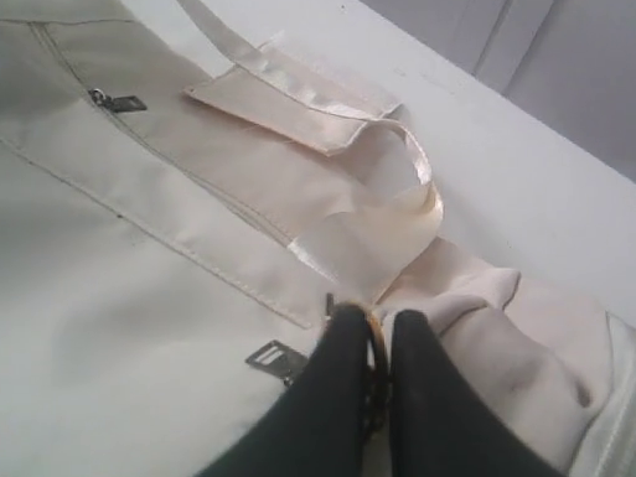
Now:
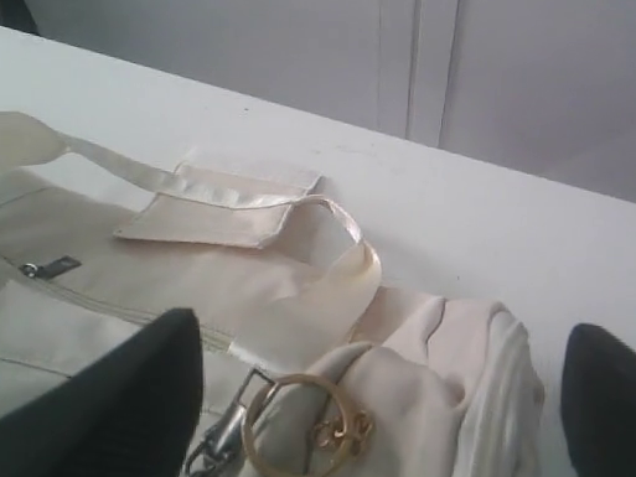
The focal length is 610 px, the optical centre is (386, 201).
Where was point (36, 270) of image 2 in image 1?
[104, 99]
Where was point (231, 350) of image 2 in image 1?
[291, 247]
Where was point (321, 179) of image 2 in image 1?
[401, 106]
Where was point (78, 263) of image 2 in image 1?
[144, 107]
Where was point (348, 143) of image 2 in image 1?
[437, 79]
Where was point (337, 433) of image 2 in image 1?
hidden
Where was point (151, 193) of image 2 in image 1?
[230, 63]
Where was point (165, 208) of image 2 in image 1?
[240, 82]
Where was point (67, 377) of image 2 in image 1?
[117, 215]
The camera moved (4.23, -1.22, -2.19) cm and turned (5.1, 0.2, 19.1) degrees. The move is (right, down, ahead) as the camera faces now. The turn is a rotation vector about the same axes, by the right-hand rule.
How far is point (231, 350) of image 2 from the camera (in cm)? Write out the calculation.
Match in image 1: (291, 247)
Lens distortion: small
With the camera's turn undone = (291, 247) rotated by (-5.1, -0.2, -19.1) degrees = (317, 331)
Disparity in x = 317 - 231 = 86 px
Pixels from centre = 317 - 386 = -69 px
Depth = (focal length * move right - pixels from centre * move ahead) / disparity = (610 * 4.23 - (-69) * (-2.19)) / 86 = (2580.3 - 151.11) / 86 = 2429.19 / 86 = 28.2 cm
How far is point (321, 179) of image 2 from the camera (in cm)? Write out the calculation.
Match in image 1: (401, 106)
Lens distortion: small
With the camera's turn undone = (401, 106) rotated by (-5.1, -0.2, -19.1) degrees = (376, 161)
Disparity in x = 376 - 321 = 55 px
Pixels from centre = 376 - 386 = -10 px
Depth = (focal length * move right - pixels from centre * move ahead) / disparity = (610 * 4.23 - (-10) * (-2.19)) / 55 = (2580.3 - 21.9) / 55 = 2558.4 / 55 = 46.5 cm
